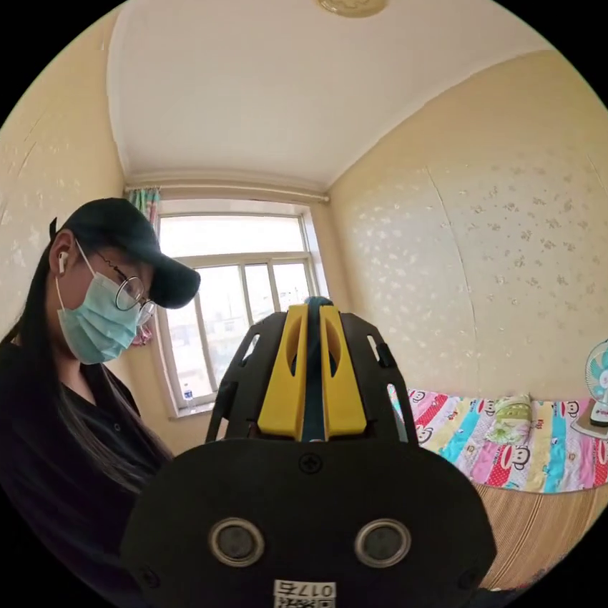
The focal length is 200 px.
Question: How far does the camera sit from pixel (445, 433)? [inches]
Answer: 39.1 inches or so.

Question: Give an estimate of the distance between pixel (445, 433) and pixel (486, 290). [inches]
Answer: Somewhere around 43.2 inches.

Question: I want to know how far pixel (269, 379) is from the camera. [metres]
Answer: It's about 0.073 metres away.

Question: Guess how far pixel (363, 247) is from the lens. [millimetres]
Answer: I'd say 2207 millimetres.

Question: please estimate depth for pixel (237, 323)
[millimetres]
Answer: Looks like 2011 millimetres.

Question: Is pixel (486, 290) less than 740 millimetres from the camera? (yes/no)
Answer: No

